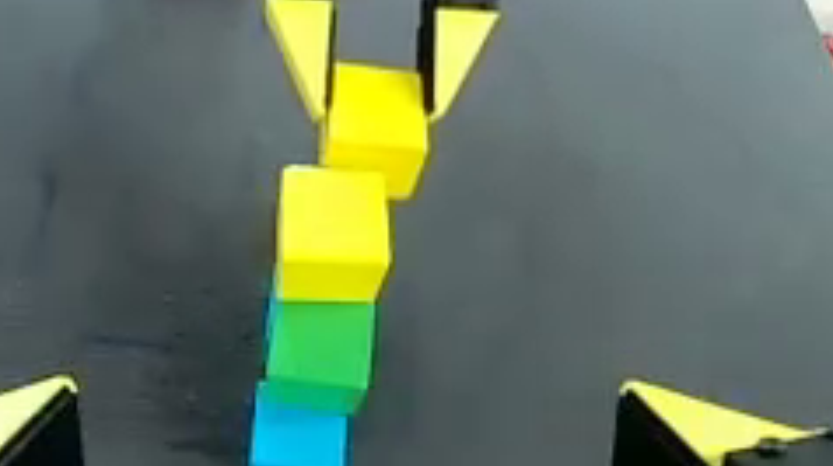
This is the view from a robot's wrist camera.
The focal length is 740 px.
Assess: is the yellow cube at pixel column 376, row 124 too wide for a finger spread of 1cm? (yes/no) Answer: Yes.
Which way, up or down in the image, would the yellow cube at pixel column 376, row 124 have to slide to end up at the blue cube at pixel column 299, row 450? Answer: Down.
